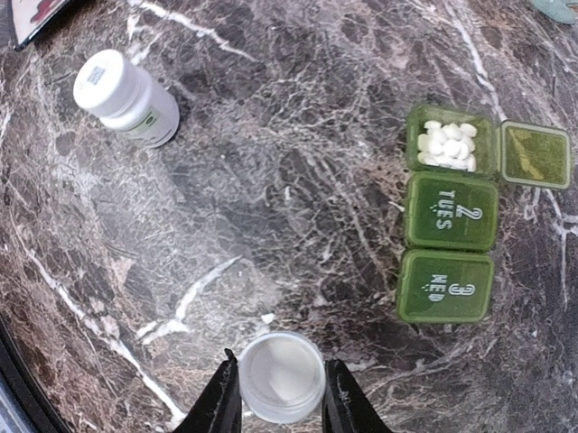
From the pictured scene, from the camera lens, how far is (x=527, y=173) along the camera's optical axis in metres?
0.11

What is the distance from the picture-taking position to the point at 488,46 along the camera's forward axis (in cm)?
12.8

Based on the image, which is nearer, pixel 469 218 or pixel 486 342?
pixel 469 218

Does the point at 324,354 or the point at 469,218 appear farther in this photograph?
the point at 324,354

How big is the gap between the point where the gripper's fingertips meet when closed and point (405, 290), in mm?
54

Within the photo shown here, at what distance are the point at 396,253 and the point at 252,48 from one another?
0.12 m

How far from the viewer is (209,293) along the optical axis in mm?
139

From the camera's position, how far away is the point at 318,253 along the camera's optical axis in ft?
0.44

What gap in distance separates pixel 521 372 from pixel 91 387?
0.25m

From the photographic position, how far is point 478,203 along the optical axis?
0.342 feet

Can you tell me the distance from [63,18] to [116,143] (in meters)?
0.13

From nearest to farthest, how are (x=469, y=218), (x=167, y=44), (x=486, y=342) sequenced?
1. (x=469, y=218)
2. (x=486, y=342)
3. (x=167, y=44)

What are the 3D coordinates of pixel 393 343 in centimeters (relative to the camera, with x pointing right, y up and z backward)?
(5.3, -5.9, -13.0)

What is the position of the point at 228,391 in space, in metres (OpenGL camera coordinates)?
(-0.014, -0.048, -0.075)

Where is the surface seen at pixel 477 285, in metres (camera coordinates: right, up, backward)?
(0.077, -0.027, -0.103)

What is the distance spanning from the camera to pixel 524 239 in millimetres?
125

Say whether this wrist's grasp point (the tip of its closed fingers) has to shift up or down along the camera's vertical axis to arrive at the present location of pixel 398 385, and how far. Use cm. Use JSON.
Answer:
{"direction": "down", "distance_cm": 3.1}

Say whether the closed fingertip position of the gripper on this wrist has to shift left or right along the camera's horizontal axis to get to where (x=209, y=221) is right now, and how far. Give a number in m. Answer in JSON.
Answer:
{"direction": "left", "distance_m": 0.033}

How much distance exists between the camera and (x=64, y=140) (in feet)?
0.49

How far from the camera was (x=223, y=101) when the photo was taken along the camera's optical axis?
0.463 feet

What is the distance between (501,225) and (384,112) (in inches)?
3.18

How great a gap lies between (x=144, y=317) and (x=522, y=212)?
0.20 meters

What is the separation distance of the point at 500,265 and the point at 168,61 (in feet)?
0.66

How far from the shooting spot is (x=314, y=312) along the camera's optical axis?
13.4 cm

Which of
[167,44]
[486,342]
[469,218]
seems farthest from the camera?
[167,44]

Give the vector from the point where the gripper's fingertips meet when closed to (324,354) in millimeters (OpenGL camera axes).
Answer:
(20, -12, -40)

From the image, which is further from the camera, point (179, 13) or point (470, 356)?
point (179, 13)
